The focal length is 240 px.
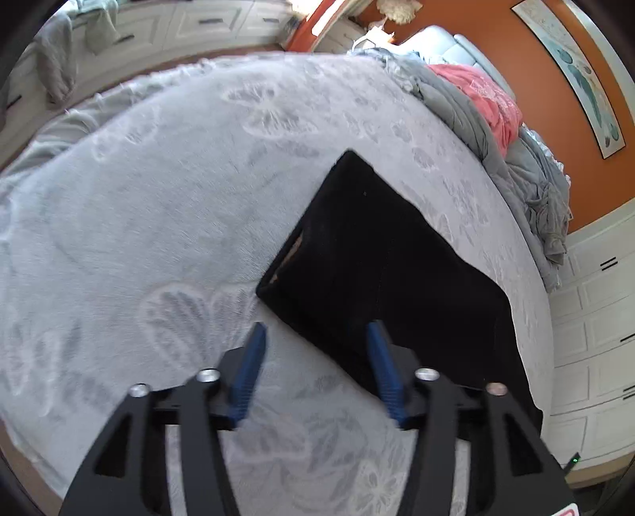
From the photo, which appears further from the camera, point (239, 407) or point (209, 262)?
point (209, 262)

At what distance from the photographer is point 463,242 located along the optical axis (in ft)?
1.22

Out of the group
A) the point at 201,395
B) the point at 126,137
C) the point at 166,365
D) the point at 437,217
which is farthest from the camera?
the point at 437,217

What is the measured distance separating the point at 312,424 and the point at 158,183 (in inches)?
7.96

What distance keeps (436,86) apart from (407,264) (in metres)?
0.91

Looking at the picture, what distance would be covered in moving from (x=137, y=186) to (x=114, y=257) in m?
0.05

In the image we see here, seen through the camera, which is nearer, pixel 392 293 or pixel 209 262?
pixel 209 262

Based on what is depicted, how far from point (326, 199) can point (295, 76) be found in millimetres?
244

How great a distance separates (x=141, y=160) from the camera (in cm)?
13.9

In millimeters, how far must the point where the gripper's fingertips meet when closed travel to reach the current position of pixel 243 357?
52

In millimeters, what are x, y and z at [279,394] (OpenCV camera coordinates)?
(-25, 82, 144)

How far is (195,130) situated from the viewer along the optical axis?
0.17m

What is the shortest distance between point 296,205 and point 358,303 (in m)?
0.10

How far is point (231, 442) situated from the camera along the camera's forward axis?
4.57 inches

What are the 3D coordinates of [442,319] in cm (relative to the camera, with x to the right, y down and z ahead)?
(12.8, 5.3, 22.8)

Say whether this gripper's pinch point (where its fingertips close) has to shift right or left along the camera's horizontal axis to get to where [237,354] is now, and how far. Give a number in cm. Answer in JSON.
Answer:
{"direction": "left", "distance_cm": 3.2}

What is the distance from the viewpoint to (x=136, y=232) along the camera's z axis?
12.7 cm

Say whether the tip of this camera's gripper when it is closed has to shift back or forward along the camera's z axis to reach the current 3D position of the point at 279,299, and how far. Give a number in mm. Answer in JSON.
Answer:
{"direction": "forward", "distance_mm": 27}

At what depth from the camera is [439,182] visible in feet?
1.33

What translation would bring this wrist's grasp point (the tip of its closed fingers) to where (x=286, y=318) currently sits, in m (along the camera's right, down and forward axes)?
(-0.021, -0.002, 0.030)

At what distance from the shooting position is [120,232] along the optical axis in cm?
12.0

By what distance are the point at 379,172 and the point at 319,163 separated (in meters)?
0.10

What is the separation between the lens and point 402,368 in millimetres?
80

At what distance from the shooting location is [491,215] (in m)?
0.60

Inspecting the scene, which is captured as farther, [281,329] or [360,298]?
[360,298]

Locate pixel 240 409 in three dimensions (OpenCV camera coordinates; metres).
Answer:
(-0.025, 0.046, 0.067)

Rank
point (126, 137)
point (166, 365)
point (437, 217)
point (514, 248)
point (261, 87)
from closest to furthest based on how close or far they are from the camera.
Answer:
point (166, 365) < point (126, 137) < point (261, 87) < point (437, 217) < point (514, 248)
